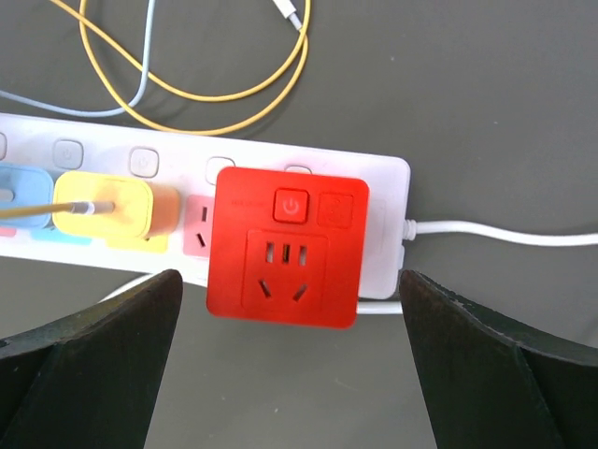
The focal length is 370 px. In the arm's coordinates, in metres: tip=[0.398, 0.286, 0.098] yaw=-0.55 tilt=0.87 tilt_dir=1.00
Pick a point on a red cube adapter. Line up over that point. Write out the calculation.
Red cube adapter: at (290, 229)
Going straight down, the gripper lands at: (289, 277)
Error right in the image ≈ 0.000 m
Error up in the image ≈ 0.019 m
Image right, in the arm's axes = (cos(yaw), sin(yaw)) = (cos(-0.55), sin(-0.55)) = (0.853, -0.523)
Image up, in the arm's axes = (-sin(yaw), cos(yaw)) = (0.523, 0.853)
Move = error right * image right + error up * image up = 0.000 * (0.853, -0.523) + 0.019 * (0.523, 0.853) = (0.010, 0.016) m
New position = tip + move = (0.398, 0.286) + (0.010, 0.016) = (0.408, 0.302) m
Length of the move = sqrt(0.010^2 + 0.016^2) = 0.019 m
Already lined up (within 0.02 m)? 0.019 < 0.02, so yes
